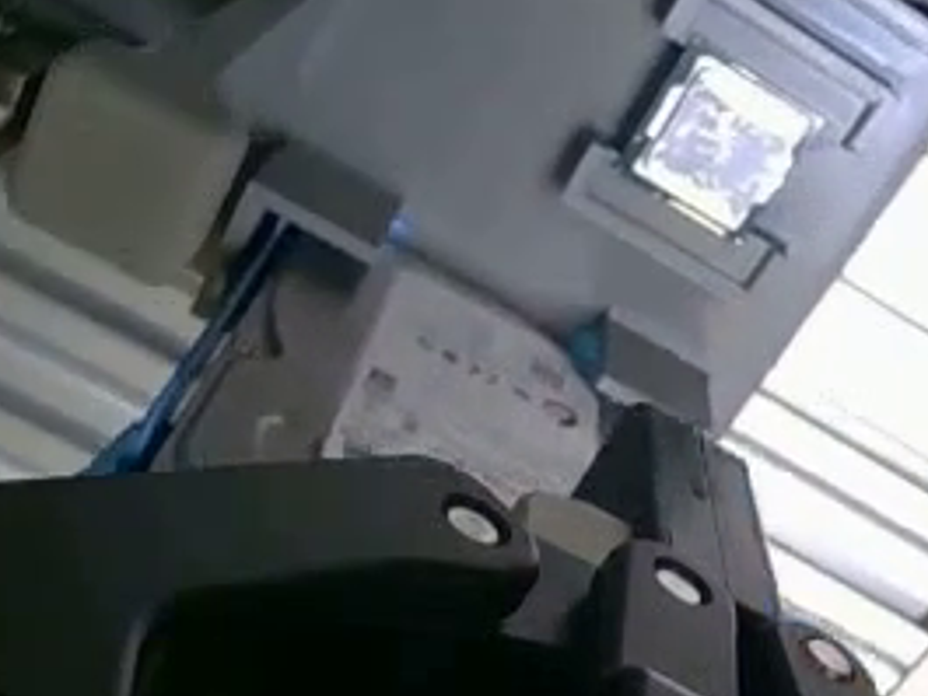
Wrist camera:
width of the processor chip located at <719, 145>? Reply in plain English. 0.034 m, roughly.
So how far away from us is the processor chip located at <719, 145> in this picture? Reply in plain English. Somewhere near 0.330 m.
